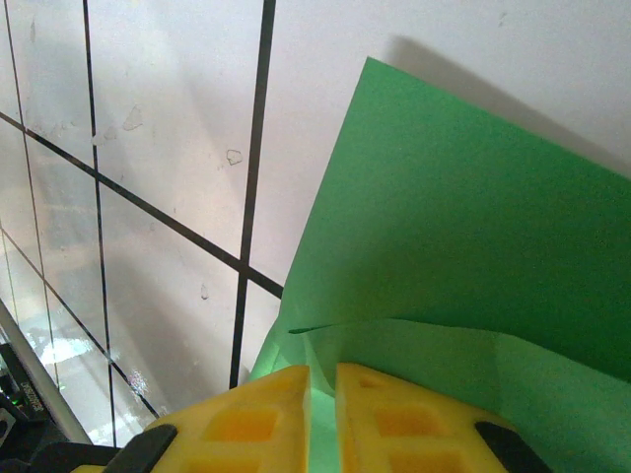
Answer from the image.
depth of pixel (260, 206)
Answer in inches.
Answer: approx. 4.0 inches
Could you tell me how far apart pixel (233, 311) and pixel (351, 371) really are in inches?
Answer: approx. 1.9 inches
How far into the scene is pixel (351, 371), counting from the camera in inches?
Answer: approx. 3.3 inches
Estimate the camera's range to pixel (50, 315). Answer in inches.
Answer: approx. 10.7 inches
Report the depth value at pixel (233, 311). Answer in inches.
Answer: approx. 4.7 inches
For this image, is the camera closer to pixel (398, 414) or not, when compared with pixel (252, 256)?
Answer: yep
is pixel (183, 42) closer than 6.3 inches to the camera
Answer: yep
